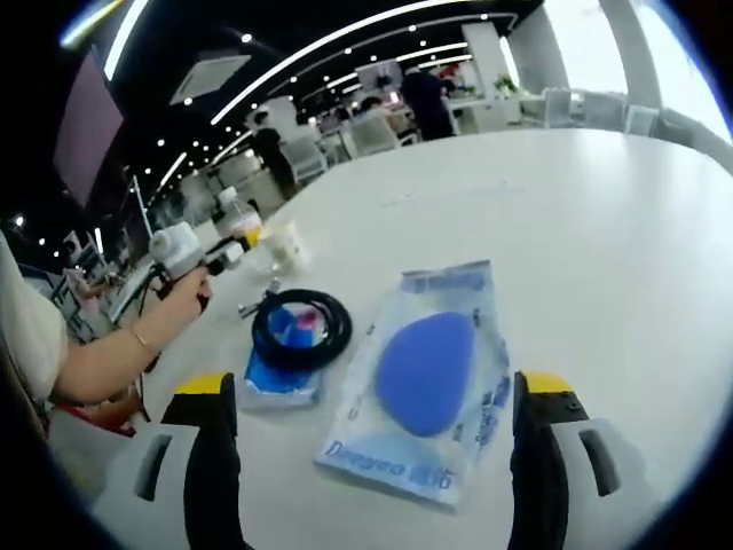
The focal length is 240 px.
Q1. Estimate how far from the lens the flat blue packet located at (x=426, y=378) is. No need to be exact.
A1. 171 mm.

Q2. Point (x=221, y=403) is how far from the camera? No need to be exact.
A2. 71 mm.

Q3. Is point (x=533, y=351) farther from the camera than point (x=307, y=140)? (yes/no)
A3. No.

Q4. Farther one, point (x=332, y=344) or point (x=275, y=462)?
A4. Point (x=332, y=344).

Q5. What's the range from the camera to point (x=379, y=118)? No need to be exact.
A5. 2080 mm.

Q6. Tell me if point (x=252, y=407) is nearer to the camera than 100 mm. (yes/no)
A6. No.

